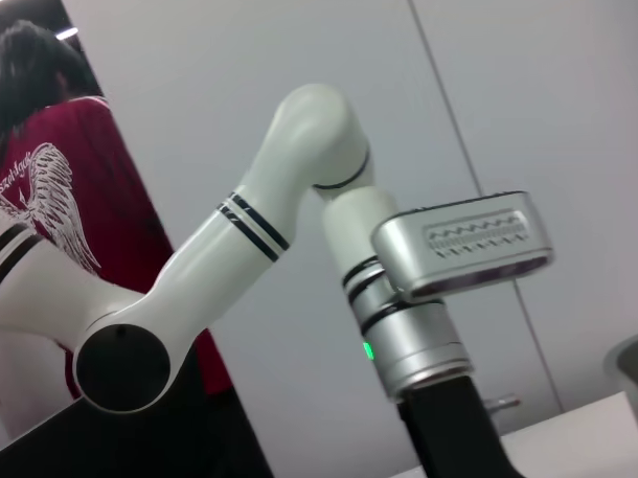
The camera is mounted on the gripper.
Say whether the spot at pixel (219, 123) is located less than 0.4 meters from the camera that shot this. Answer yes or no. no
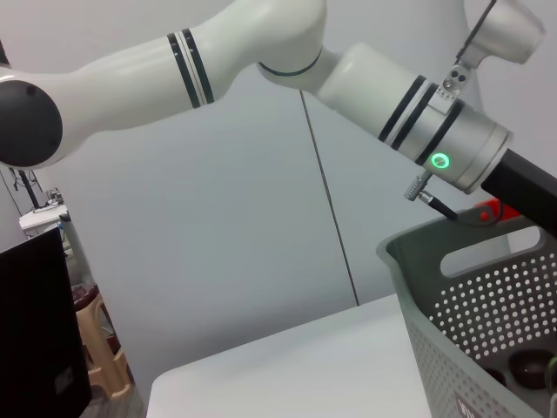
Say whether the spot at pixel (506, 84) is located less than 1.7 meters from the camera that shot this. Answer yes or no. yes
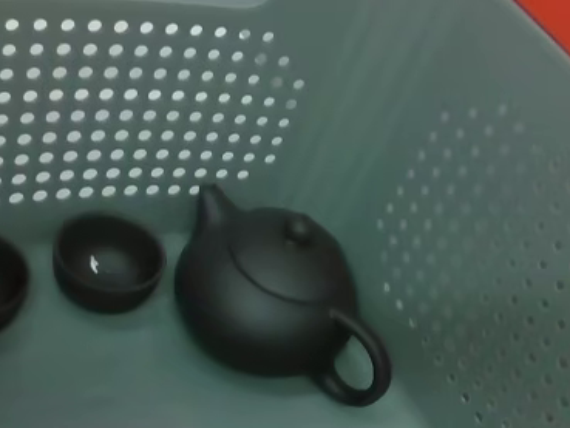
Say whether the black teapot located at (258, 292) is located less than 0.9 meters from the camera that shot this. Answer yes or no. yes
